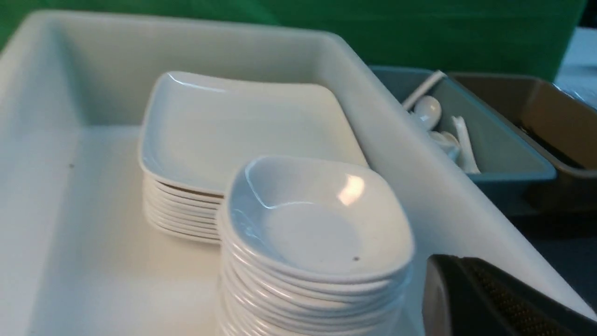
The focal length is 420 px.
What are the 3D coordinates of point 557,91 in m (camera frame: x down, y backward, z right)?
(-0.146, -0.755, 0.460)

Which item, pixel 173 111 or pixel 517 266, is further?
pixel 173 111

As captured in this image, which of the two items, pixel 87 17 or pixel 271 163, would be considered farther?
pixel 87 17

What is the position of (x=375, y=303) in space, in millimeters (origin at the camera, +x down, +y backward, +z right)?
(79, -257, 46)

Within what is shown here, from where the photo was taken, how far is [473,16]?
68.9 centimetres

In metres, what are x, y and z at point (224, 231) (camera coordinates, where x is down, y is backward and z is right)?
(0.035, -0.257, -0.046)

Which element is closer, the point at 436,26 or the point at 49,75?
the point at 49,75

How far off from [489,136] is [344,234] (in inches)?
15.98

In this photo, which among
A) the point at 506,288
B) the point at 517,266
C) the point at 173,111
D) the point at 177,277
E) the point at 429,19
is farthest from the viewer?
the point at 429,19

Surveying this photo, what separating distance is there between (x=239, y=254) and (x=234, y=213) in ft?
0.108

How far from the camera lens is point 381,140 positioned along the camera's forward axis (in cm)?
46.7

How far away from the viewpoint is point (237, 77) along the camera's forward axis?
1.952ft

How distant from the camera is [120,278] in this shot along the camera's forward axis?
0.396m

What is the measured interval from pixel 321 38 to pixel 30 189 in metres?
0.403

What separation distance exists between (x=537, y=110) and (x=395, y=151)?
19.58 inches

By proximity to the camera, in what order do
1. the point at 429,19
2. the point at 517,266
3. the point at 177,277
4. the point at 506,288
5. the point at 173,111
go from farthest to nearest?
the point at 429,19 → the point at 173,111 → the point at 177,277 → the point at 517,266 → the point at 506,288

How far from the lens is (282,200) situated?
31.6 cm

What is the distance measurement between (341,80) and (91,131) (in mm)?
348

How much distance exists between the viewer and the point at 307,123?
1.719 ft

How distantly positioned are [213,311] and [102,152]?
0.284 metres

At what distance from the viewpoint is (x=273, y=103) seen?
54.7 centimetres

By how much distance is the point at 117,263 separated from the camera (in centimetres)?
40.9

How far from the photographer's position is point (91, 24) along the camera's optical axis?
20.26 inches
